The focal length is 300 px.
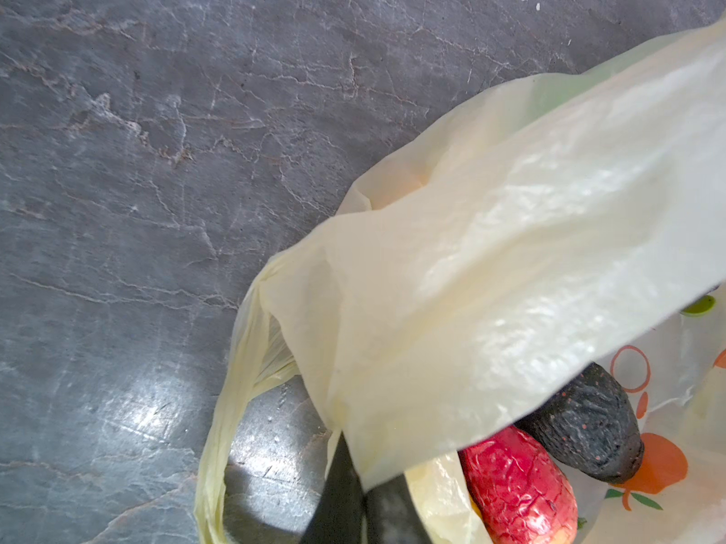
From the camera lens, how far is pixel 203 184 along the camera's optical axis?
0.134 metres

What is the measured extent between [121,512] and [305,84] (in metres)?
0.190

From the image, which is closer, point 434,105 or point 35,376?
point 35,376

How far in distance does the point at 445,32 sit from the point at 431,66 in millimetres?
24

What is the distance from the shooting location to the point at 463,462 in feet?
0.492

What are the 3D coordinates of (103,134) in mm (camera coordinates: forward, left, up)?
(122, 105, 52)

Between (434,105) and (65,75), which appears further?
(434,105)

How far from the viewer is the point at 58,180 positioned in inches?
4.64

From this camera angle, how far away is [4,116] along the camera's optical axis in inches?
4.42

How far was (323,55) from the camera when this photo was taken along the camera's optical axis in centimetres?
15.2

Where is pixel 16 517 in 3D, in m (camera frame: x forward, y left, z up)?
(0.115, 0.125, -0.083)

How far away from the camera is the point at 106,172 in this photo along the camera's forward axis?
123mm

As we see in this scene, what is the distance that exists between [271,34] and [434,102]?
92 millimetres

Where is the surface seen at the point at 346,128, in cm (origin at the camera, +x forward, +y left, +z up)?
(15.6, 0.8, 7.0)

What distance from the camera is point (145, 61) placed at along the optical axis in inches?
4.98

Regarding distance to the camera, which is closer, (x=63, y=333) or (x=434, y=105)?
(x=63, y=333)

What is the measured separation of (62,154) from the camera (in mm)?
118

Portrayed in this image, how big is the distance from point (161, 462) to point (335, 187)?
0.444 feet

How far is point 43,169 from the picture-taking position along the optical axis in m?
0.116

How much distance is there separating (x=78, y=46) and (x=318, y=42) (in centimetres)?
9.9

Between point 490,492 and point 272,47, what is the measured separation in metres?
0.220
